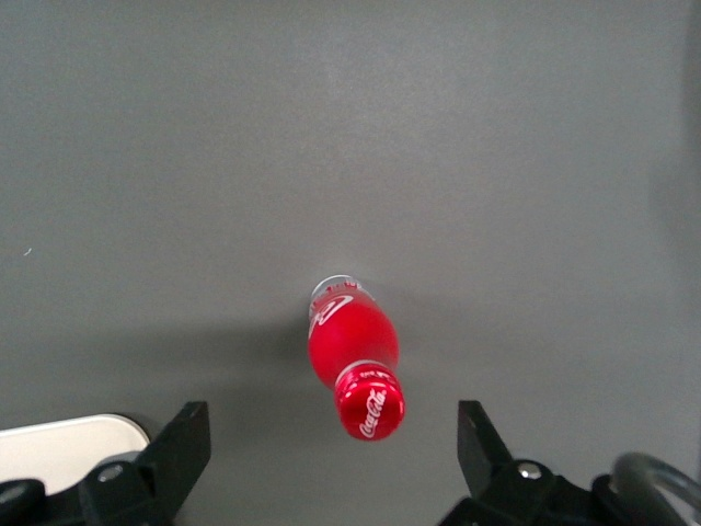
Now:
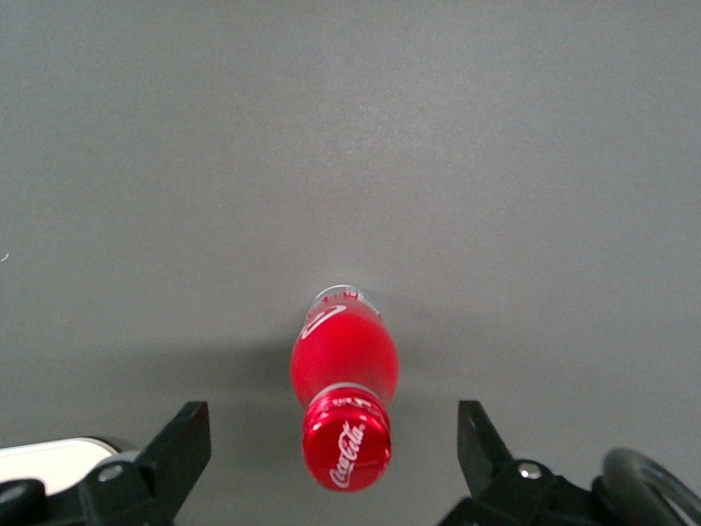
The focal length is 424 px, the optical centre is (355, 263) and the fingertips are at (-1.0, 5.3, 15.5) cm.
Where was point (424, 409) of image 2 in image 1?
[413, 382]
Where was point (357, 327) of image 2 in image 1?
[366, 315]
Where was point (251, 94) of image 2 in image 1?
[257, 103]
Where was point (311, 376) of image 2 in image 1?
[333, 356]
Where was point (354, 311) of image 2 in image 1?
[360, 301]
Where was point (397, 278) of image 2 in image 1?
[389, 269]
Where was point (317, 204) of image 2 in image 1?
[317, 203]
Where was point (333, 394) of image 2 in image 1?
[357, 369]
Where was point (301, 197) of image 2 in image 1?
[303, 197]
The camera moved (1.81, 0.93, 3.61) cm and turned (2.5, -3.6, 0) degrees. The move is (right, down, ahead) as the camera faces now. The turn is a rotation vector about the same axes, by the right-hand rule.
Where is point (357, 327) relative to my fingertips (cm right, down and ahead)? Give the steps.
In image 1: (366, 315)
Lens distortion: small
Without the rotation = (366, 315) rotated by (-2.5, 3.6, 0) degrees = (393, 334)
Shift in x = 393 - 357 = 36 px
Pixels from centre = 393 - 355 = 38 px
Depth = (focal length * move right - pixels from centre * move ahead) / shift = (424 * 1.81 - 38 * 3.61) / 36 = (767.44 - 137.18) / 36 = 630.26 / 36 = 17.5 cm
Right of the camera = (x - centre x) * depth / focal length = (357 - 355) * 17.5 / 424 = 0.1 cm
Down from the camera = (y - centre y) * depth / focal length = (327 - 263) * 17.5 / 424 = 2.6 cm
From the fingertips = (right, down, depth) - fingertips = (0.1, 2.6, 17.5) - (-1.0, 5.3, 15.5) = (1.1, -2.7, 2.0) cm
Between the fingers? no
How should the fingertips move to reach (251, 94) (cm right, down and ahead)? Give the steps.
In image 1: (257, 103)
Lens distortion: small
Without the rotation = (257, 103) rotated by (-2.5, 3.6, 0) degrees = (286, 126)
Shift in x = 286 - 251 = 35 px
Pixels from centre = 286 - 355 = -69 px
Depth = (focal length * move right - pixels from centre * move ahead) / shift = (424 * 1.81 - (-69) * 3.61) / 35 = (767.44 - (-249.09)) / 35 = 1016.53 / 35 = 29.0 cm
Right of the camera = (x - centre x) * depth / focal length = (251 - 355) * 29.0 / 424 = -7.1 cm
Down from the camera = (y - centre y) * depth / focal length = (94 - 263) * 29.0 / 424 = -11.6 cm
From the fingertips = (right, down, depth) - fingertips = (-7.1, -11.6, 29.0) - (-1.0, 5.3, 15.5) = (-6.1, -16.9, 13.5) cm
Between the fingers? no
